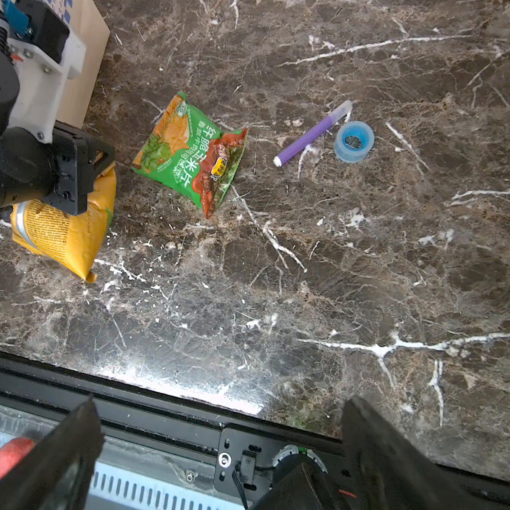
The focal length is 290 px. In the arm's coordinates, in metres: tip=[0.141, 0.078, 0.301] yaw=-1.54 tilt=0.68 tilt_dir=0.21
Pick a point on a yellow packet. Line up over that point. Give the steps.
Yellow packet: at (67, 230)
Spot straight below the gripper: (255, 340)
Gap right in the picture ≈ -0.184 m
Gap up in the picture ≈ 0.108 m
Picture right, in the arm's axes = (cos(yaw), sin(yaw)) = (cos(-1.54), sin(-1.54)) = (0.031, -1.000)
Picture up, in the arm's axes = (-sin(yaw), cos(yaw)) = (1.000, 0.031)
Move = gap right × picture right + gap up × picture up = -0.184 × (0.031, -1.000) + 0.108 × (1.000, 0.031) = (0.102, 0.187) m
Target = tip + move = (0.141, 0.078) + (0.102, 0.187) = (0.243, 0.265) m
Length of the move = √(0.102² + 0.187²) = 0.213 m
Lined up already (within 0.02 m)? 0.213 ≥ 0.02, so no
